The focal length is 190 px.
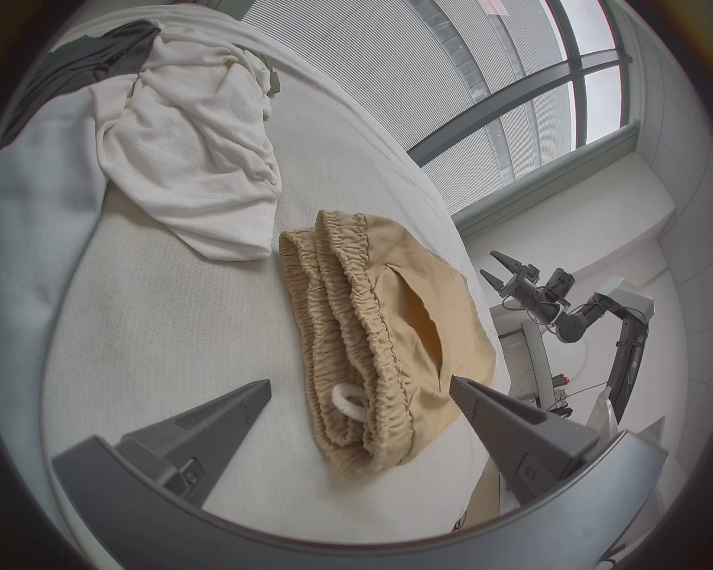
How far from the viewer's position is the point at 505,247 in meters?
1.581

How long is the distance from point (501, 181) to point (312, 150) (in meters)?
1.912

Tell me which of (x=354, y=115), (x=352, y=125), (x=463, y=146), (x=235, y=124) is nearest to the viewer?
(x=235, y=124)

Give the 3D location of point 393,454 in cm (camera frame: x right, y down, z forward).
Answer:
(1.8, 7.9, 7.1)

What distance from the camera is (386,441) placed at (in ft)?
0.230

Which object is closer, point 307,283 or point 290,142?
point 307,283

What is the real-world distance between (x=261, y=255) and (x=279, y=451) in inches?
4.20

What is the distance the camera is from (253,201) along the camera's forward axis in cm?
11.3

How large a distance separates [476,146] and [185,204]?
167.1 cm

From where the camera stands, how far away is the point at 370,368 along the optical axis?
0.085 meters

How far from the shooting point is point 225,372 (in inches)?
2.90

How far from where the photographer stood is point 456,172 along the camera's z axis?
1.254 metres

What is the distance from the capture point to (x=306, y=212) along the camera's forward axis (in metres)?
0.158

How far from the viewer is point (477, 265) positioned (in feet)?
5.785

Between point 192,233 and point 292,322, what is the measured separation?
76 mm

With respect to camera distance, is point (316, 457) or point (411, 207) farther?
point (411, 207)

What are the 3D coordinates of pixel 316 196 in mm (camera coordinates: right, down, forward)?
(-38, -87, 177)

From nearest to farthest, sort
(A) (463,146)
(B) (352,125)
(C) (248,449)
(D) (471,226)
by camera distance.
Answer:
(C) (248,449) < (B) (352,125) < (A) (463,146) < (D) (471,226)

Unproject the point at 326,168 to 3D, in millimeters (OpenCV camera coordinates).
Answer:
(-35, -143, 212)

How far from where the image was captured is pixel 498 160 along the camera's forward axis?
113.9 centimetres

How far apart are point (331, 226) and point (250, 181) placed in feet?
0.215

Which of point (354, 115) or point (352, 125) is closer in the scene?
point (352, 125)

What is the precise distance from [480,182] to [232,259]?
1893 mm
